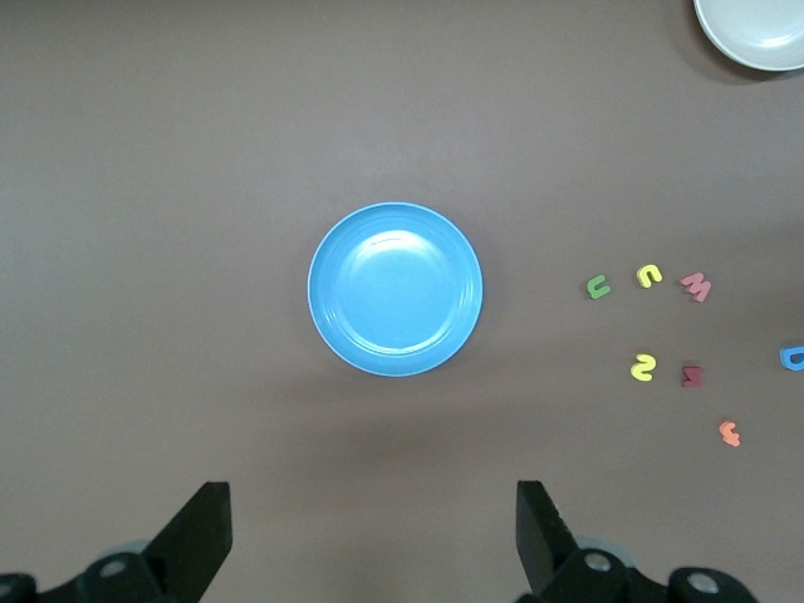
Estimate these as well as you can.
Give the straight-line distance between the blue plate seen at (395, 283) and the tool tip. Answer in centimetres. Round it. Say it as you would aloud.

forty-one centimetres

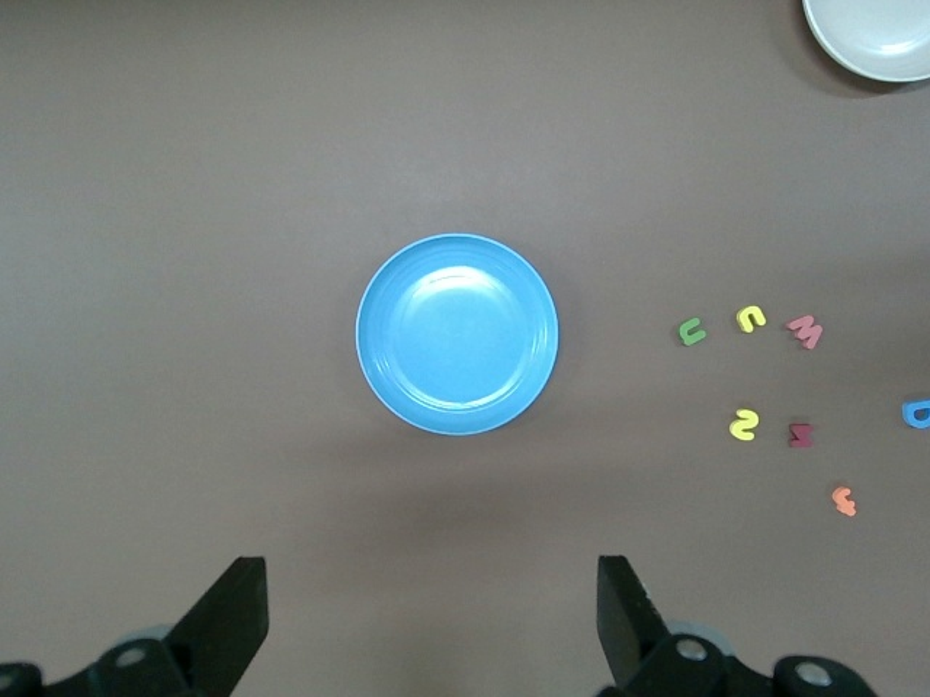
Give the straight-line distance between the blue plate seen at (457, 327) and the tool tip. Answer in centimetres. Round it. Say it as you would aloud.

forty-one centimetres

